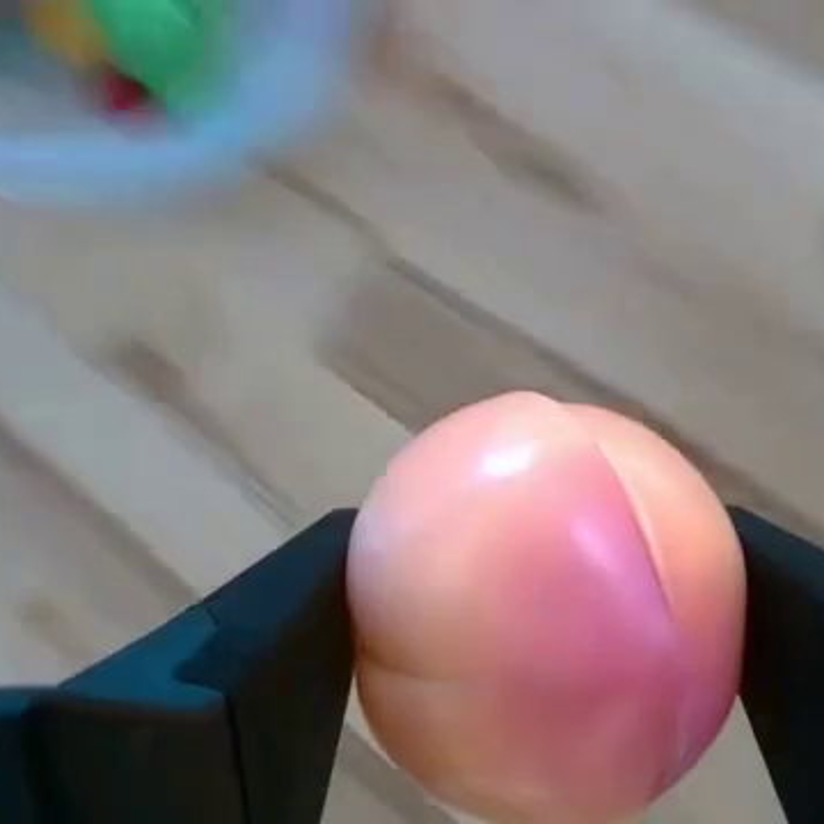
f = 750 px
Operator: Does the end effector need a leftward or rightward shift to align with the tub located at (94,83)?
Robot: left
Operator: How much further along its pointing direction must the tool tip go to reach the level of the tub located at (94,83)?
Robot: 172 mm
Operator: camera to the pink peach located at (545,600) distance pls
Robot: 79 mm
